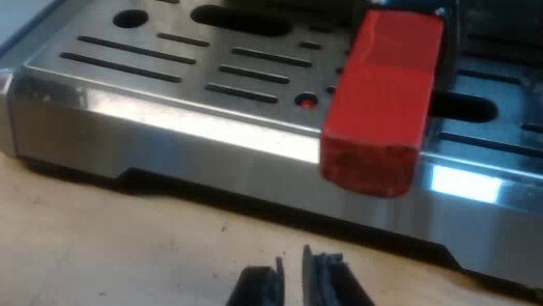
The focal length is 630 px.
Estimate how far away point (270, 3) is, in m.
0.354
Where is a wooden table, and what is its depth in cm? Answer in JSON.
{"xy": [103, 260], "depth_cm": 29.8}
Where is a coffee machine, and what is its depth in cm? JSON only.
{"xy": [257, 162], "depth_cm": 27.8}
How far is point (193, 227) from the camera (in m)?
0.311
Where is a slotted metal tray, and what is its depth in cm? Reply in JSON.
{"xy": [184, 63], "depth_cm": 31.4}
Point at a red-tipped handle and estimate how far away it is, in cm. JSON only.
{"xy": [383, 100], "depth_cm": 14.0}
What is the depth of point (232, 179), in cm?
28.8
